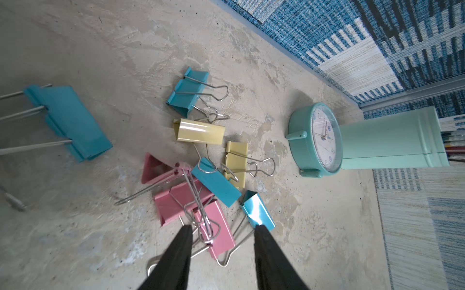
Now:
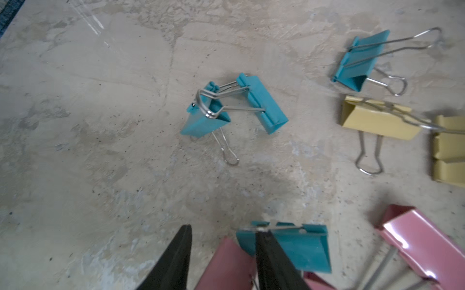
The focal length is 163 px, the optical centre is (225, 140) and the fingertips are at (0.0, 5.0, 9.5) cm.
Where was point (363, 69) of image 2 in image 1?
[186, 103]
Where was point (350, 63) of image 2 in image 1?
[180, 92]
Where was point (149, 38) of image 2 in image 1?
out of view
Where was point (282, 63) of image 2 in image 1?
[114, 72]
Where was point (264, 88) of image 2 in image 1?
[80, 105]
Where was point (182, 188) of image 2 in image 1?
out of view
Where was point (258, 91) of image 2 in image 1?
[65, 112]
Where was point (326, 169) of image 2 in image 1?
[153, 191]
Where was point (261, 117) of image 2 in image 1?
[68, 149]
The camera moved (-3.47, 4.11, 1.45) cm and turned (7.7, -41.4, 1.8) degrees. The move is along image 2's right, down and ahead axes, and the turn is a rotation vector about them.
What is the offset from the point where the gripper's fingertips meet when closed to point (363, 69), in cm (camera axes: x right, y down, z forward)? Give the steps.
In image 1: (186, 103)
Lens distortion: small
Without the rotation = (186, 103) rotated by (-7.7, 41.4, -1.8) degrees = (310, 123)
Disparity in y = 123 - 69 = 54 px
Pixels from centre = 123 - 140 = -17 px
Depth = (focal length × move down - pixels from centre × move ahead) / disparity = (163 × 4.11 - (-17) × 1.45) / 54 = (669.93 - (-24.65)) / 54 = 694.58 / 54 = 12.9 cm
Right of the camera ≈ 11.1 cm
Down from the camera ≈ -5.3 cm
Offset = (right, down, depth) - fingertips = (11.1, -5.3, 12.9) - (0.0, 5.0, 9.5) = (11.1, -10.3, 3.4) cm
Between the fingers? no
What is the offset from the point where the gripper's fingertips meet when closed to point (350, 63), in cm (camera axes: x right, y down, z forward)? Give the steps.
In image 1: (180, 92)
Lens distortion: small
Without the rotation = (180, 92) rotated by (-7.7, 41.4, -1.8) degrees = (303, 113)
Disparity in y = 113 - 63 = 50 px
Pixels from centre = 113 - 140 = -27 px
Depth = (focal length × move down - pixels from centre × move ahead) / disparity = (163 × 4.11 - (-27) × 1.45) / 50 = (669.93 - (-39.15)) / 50 = 709.08 / 50 = 14.2 cm
Right of the camera ≈ 11.0 cm
Down from the camera ≈ -6.3 cm
Offset = (right, down, depth) - fingertips = (11.0, -6.3, 14.2) - (0.0, 5.0, 9.5) = (11.0, -11.3, 4.7) cm
Between the fingers? no
